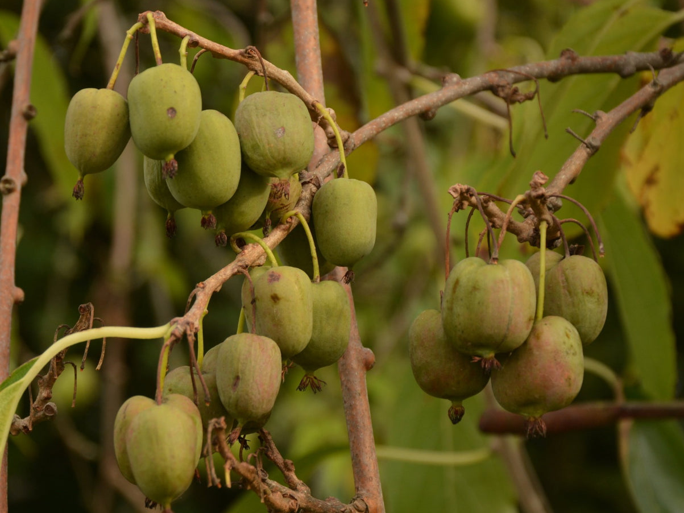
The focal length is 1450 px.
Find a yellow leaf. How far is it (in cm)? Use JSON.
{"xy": [670, 162], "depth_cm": 51.2}
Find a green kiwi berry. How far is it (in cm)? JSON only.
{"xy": [541, 371], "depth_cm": 34.4}
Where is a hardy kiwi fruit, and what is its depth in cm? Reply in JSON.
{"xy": [443, 364], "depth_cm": 35.2}
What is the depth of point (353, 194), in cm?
34.6
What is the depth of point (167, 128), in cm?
33.3
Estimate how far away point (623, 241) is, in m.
0.559
